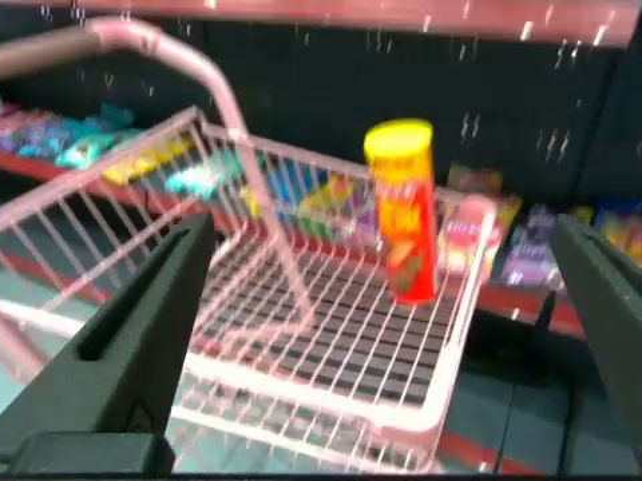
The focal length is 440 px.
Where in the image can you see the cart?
(325,349)

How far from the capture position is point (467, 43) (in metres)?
0.770

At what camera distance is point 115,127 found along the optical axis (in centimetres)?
129.2

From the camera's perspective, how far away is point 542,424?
88.2 cm

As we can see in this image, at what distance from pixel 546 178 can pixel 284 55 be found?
2.004ft

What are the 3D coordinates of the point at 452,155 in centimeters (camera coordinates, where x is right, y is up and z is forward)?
(28.1, 17.9, 90.6)

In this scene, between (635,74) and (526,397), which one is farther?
(526,397)

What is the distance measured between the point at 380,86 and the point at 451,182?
0.828ft

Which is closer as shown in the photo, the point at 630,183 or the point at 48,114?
the point at 630,183

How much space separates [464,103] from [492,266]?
33.8cm

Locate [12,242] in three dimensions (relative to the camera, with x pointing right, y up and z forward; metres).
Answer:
(-1.134, -0.008, 1.696)

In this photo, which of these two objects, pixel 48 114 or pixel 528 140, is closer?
pixel 528 140

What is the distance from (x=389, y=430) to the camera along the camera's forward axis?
0.290m

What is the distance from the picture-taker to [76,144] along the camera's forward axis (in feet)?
3.902

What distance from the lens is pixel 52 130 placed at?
130.9cm

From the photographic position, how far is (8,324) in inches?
15.71

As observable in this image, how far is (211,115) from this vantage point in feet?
3.864

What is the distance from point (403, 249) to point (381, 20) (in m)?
0.286

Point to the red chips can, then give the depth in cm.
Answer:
(408,213), 45.3 cm
